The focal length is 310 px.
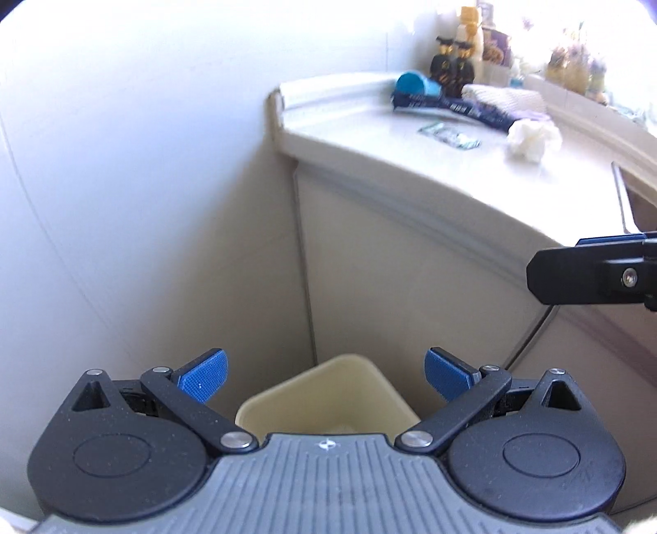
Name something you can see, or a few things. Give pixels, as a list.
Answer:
- cream bin [329, 394]
- long dark blue wrapper [456, 109]
- flat foil sachet [450, 136]
- crumpled white tissue [534, 138]

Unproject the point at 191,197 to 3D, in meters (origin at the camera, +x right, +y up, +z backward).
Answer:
(-0.161, 0.101, -0.326)

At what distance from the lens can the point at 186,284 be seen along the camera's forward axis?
0.380 meters

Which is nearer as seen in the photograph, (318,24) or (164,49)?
(164,49)

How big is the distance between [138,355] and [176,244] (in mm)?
179

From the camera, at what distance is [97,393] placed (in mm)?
70

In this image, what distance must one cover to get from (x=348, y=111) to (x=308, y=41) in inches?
5.47

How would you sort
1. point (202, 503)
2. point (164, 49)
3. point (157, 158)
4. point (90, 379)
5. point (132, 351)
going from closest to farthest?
point (202, 503) → point (90, 379) → point (164, 49) → point (157, 158) → point (132, 351)

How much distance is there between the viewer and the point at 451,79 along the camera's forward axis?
454 millimetres

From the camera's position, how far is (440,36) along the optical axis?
455mm

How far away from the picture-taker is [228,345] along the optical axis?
1.626ft

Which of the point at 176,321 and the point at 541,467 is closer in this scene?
the point at 541,467

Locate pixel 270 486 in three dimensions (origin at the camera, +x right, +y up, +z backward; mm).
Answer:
(-10, -37, -44)

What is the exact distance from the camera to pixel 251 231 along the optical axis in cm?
41.8

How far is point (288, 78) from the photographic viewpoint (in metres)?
0.322

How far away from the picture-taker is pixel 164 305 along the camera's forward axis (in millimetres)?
369

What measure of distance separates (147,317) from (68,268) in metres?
0.136

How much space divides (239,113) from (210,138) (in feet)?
0.152
